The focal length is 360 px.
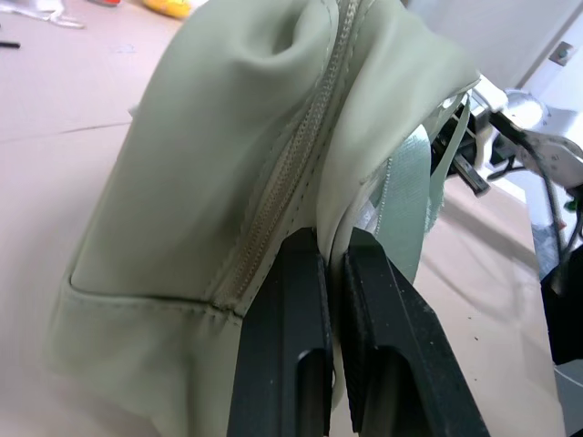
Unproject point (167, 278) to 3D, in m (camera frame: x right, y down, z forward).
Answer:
(-0.035, 0.016, 0.097)

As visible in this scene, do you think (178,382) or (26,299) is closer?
(178,382)

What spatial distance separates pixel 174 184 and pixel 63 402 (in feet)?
0.303

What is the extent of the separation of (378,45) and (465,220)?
0.393 meters

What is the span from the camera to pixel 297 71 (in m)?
0.083

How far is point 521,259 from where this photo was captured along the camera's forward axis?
41.4cm

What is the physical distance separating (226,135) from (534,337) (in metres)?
0.321

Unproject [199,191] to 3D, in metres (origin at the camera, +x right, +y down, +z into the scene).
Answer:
(-0.023, -0.007, 0.089)

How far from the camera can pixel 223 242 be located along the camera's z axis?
99mm

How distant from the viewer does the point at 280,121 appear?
0.292 feet

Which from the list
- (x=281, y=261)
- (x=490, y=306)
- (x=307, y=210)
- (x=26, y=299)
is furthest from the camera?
(x=490, y=306)

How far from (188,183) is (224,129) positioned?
1.6 cm

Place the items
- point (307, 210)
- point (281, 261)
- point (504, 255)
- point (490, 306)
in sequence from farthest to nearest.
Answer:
point (504, 255) → point (490, 306) → point (307, 210) → point (281, 261)

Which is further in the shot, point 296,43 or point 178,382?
point 178,382

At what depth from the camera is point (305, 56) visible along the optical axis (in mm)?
82

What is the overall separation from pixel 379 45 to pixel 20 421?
156mm

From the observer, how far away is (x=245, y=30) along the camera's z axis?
8.2 cm

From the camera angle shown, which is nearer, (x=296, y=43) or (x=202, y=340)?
(x=296, y=43)

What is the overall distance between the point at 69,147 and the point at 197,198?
0.670 feet

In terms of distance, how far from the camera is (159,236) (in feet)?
0.295

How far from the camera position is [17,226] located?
0.177 metres

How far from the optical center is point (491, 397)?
22.2 centimetres

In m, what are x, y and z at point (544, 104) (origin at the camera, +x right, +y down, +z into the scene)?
(0.239, -0.111, 0.343)
